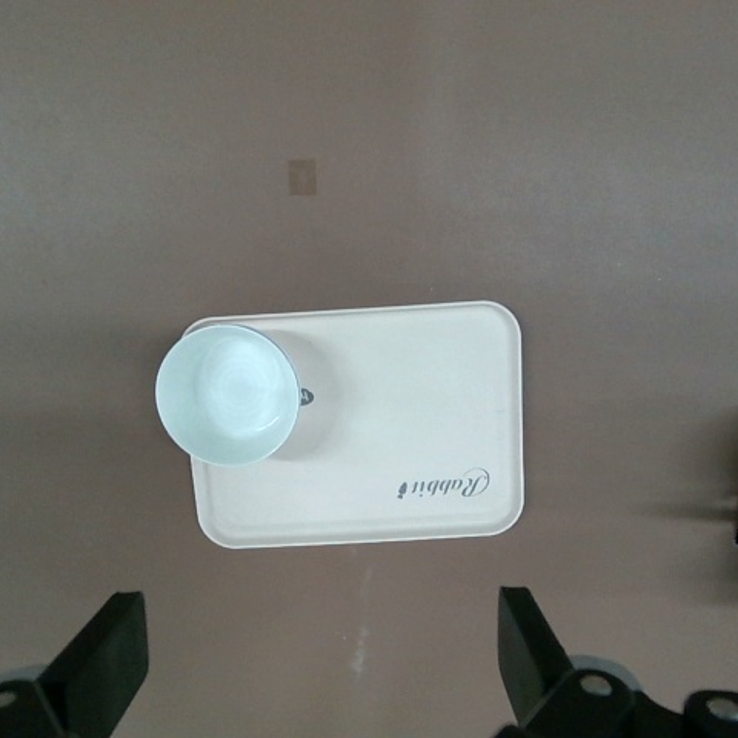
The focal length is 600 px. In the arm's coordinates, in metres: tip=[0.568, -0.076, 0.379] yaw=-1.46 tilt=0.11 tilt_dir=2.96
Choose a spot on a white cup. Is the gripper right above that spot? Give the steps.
White cup: pixel (229, 392)
Spot straight below the gripper: (365, 361)
Error right in the picture ≈ -0.122 m
Error up in the picture ≈ -0.025 m
Picture right, in the arm's axes = (cos(yaw), sin(yaw)) = (cos(-1.46), sin(-1.46)) = (0.111, -0.994)
Picture up, in the arm's axes = (-sin(yaw), cos(yaw)) = (0.994, 0.111)
Move = error right × picture right + error up × picture up = -0.122 × (0.111, -0.994) + (-0.025) × (0.994, 0.111) = (-0.038, 0.118) m
Goal = tip + move = (0.568, -0.076) + (-0.038, 0.118) = (0.530, 0.042) m
Length of the move = √((-0.038)² + 0.118²) = 0.124 m
Lined up (within 0.02 m)? 0.124 ≥ 0.02, so no
